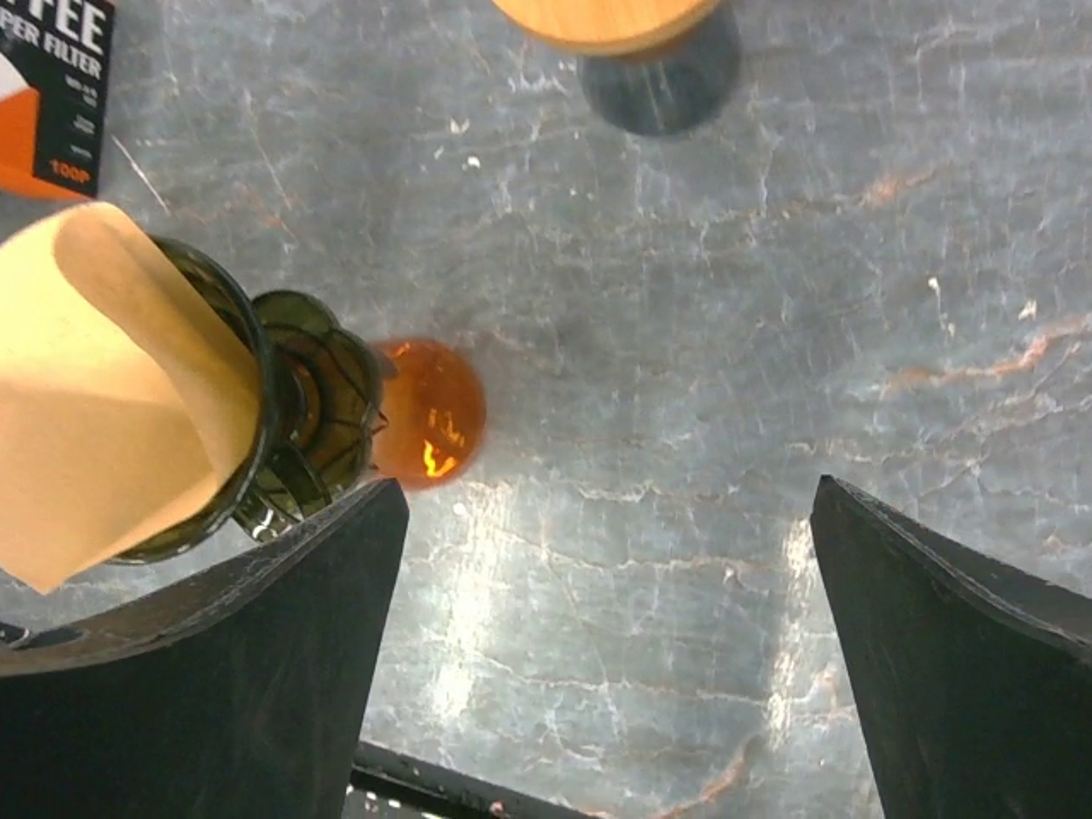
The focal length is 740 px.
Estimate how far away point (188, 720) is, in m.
0.07
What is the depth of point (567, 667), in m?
0.41
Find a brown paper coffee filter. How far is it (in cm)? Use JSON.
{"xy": [89, 401], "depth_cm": 20.8}
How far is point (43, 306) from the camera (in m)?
0.21
